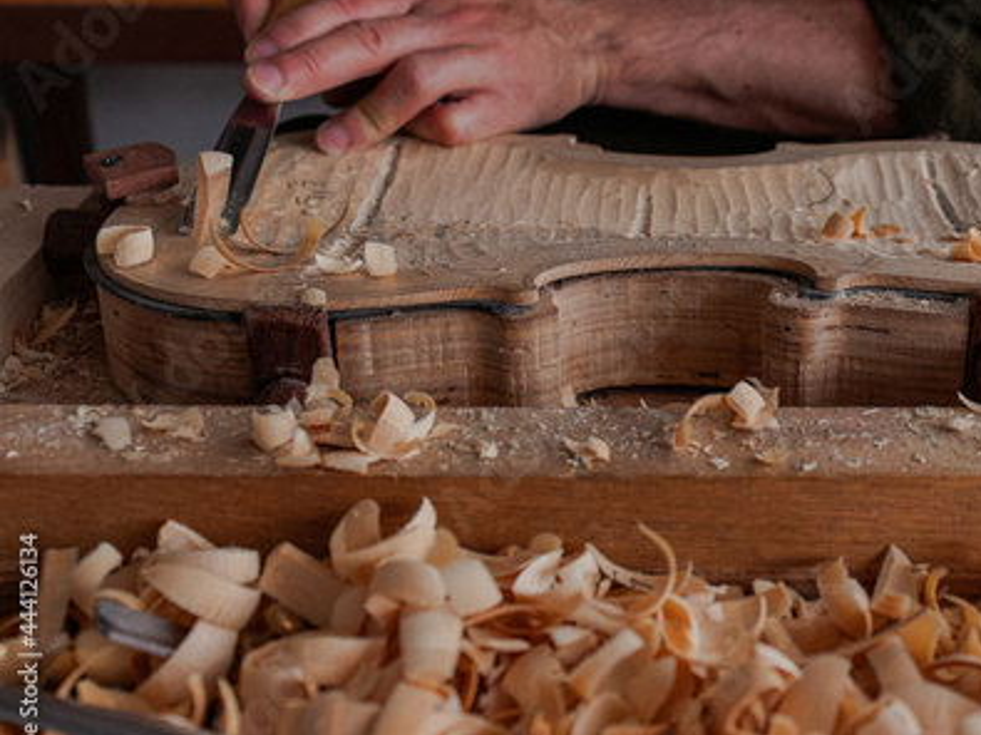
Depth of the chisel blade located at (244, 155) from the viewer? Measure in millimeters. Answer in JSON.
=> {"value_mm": 699}
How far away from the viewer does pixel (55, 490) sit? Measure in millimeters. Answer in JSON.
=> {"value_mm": 552}
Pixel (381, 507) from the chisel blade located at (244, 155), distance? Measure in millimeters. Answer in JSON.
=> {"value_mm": 200}
